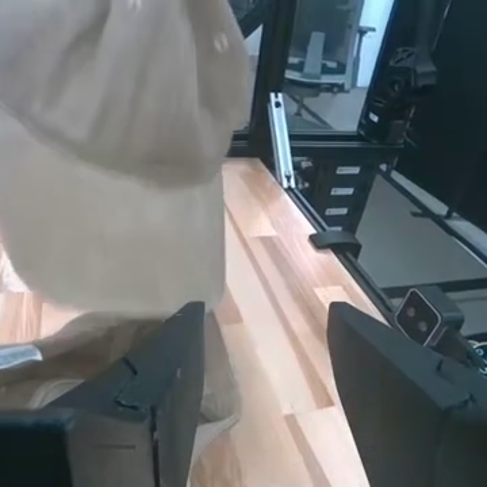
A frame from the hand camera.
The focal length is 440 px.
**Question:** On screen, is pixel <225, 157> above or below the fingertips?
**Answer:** above

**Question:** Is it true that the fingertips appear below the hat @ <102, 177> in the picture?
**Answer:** yes

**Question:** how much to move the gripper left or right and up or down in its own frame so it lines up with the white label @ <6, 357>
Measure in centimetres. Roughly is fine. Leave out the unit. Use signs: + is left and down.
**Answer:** (+15, +10)

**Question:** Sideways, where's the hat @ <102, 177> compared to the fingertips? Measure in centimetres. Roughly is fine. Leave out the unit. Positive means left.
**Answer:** +7

